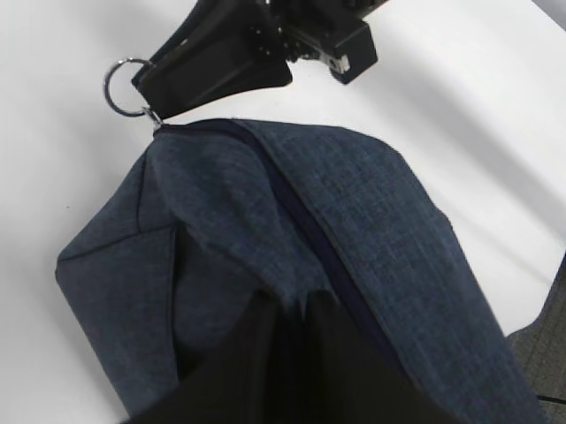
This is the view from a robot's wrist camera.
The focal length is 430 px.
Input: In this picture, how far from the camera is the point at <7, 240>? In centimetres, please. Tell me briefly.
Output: In camera coordinates, the point at <7, 240> has a depth of 32.5cm.
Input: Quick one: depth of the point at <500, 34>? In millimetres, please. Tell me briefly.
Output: The camera is separated from the point at <500, 34> by 566mm.
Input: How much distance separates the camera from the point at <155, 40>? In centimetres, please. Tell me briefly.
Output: The camera sees the point at <155, 40> at a depth of 42.1cm.
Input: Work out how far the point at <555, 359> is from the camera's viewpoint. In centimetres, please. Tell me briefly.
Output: Along the camera's viewing axis, the point at <555, 359> is 139.9cm out.
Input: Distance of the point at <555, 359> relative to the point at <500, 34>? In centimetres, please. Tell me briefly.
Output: The point at <500, 34> and the point at <555, 359> sit about 125.4cm from each other.
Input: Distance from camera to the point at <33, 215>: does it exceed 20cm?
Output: yes
